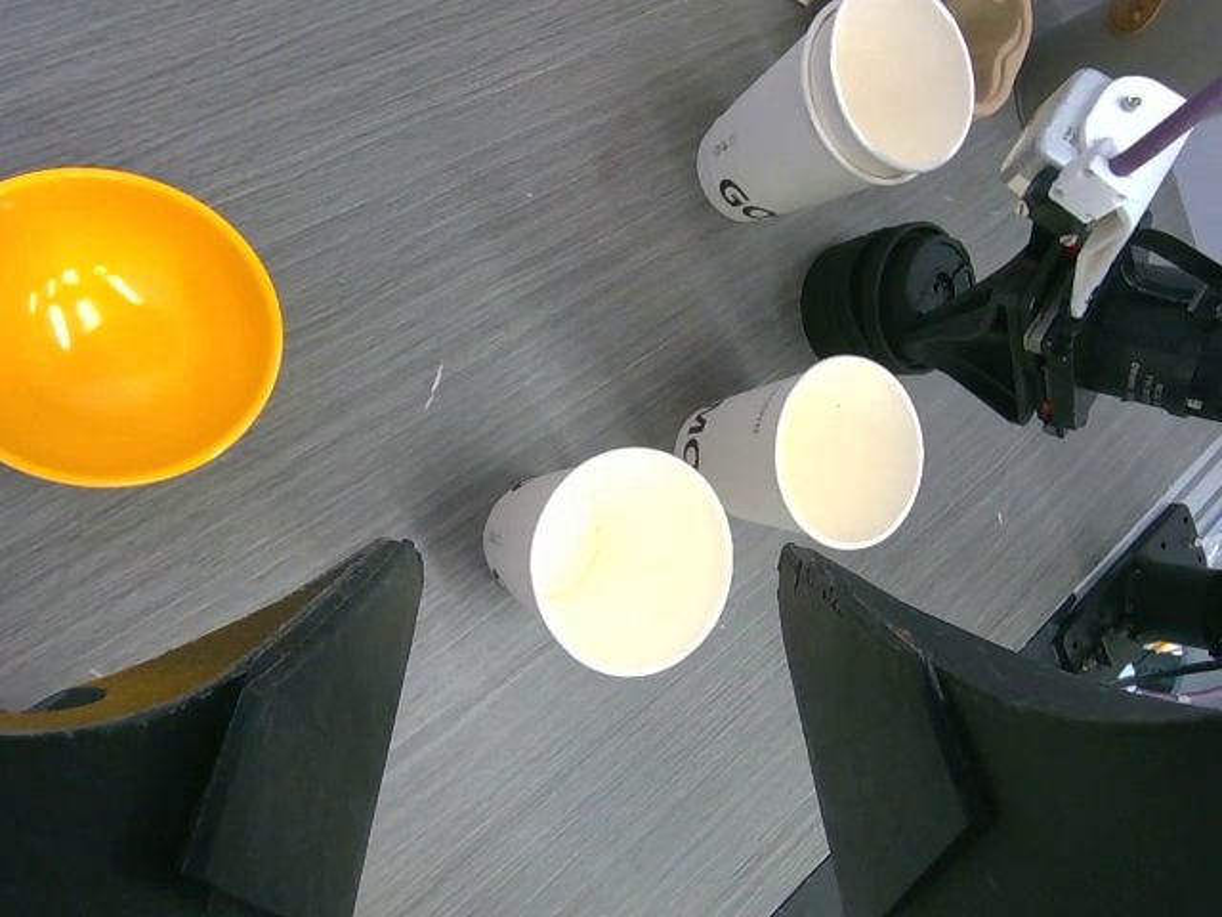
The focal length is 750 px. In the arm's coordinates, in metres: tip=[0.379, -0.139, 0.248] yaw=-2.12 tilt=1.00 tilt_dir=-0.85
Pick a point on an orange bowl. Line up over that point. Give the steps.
Orange bowl: at (142, 325)
Going straight down, the gripper lands at: (398, 525)
Error right in the picture ≈ -0.105 m
Error up in the picture ≈ 0.082 m
Picture right, in the arm's axes = (cos(yaw), sin(yaw)) = (cos(-2.12), sin(-2.12)) = (-0.522, -0.853)
Picture up, in the arm's axes = (-sin(yaw), cos(yaw)) = (0.853, -0.522)
Move = error right × picture right + error up × picture up = -0.105 × (-0.522, -0.853) + 0.082 × (0.853, -0.522) = (0.125, 0.047) m
New position = tip + move = (0.379, -0.139) + (0.125, 0.047) = (0.504, -0.092) m
Length of the move = √(0.125² + 0.047²) = 0.134 m
Lined up to begin with (within 0.02 m)? 0.134 ≥ 0.02, so no
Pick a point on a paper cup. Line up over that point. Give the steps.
Paper cup: at (816, 453)
Going straight down, the gripper lands at: (398, 525)
Error right in the picture ≈ 0.194 m
Error up in the picture ≈ 0.035 m
Picture right, in the arm's axes = (cos(yaw), sin(yaw)) = (cos(-2.12), sin(-2.12)) = (-0.522, -0.853)
Picture up, in the arm's axes = (-sin(yaw), cos(yaw)) = (0.853, -0.522)
Move = error right × picture right + error up × picture up = 0.194 × (-0.522, -0.853) + 0.035 × (0.853, -0.522) = (-0.071, -0.184) m
New position = tip + move = (0.379, -0.139) + (-0.071, -0.184) = (0.308, -0.323) m
Length of the move = √((-0.071)² + (-0.184)²) = 0.197 m
Lined up to begin with (within 0.02 m)? 0.197 ≥ 0.02, so no
